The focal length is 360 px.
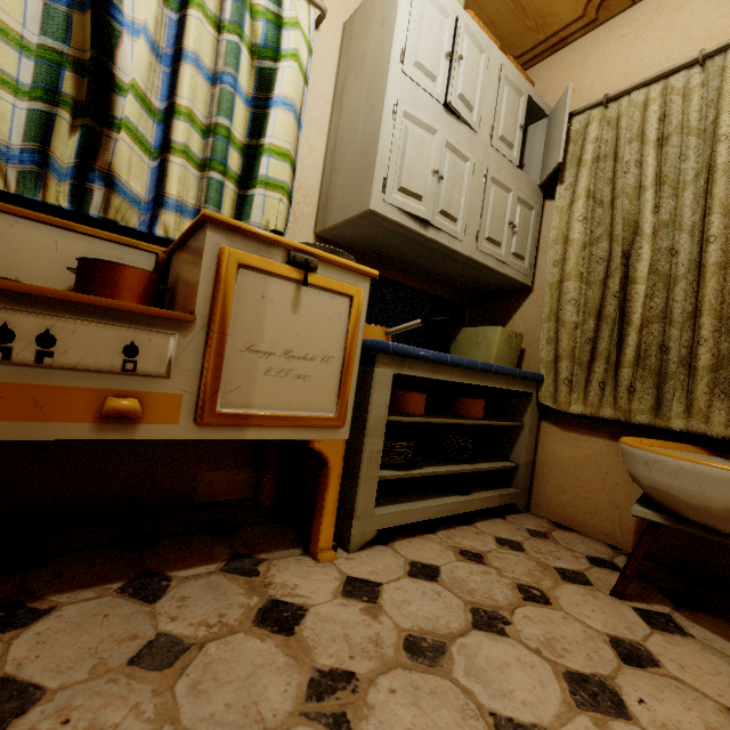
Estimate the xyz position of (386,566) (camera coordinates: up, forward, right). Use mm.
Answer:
(-729, 1321, 76)

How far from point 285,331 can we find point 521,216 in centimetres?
172

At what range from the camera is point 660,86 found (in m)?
1.81

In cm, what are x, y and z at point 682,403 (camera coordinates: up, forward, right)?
(-17, 160, 139)

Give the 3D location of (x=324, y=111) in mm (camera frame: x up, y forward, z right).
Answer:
(1302, 1873, -208)

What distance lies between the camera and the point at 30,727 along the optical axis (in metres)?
0.63

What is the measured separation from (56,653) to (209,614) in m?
0.31

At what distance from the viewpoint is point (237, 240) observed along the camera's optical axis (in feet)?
3.43

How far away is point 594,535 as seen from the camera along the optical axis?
1886 millimetres

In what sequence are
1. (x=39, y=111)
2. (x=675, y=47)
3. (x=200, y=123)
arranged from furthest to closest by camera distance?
(x=675, y=47)
(x=200, y=123)
(x=39, y=111)

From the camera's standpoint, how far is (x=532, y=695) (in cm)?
85

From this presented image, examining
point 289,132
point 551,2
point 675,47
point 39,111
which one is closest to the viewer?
point 39,111

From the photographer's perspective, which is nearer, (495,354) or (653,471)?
(653,471)

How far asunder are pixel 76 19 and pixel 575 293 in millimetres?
2431

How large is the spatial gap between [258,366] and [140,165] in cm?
96

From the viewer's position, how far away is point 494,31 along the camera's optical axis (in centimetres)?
230

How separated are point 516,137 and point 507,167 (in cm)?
20

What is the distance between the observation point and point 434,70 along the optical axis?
5.41 ft

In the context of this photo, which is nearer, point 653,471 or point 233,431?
point 233,431

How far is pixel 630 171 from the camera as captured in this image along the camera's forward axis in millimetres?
1816

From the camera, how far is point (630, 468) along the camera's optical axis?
1.35 meters

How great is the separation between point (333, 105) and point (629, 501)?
2.48 m
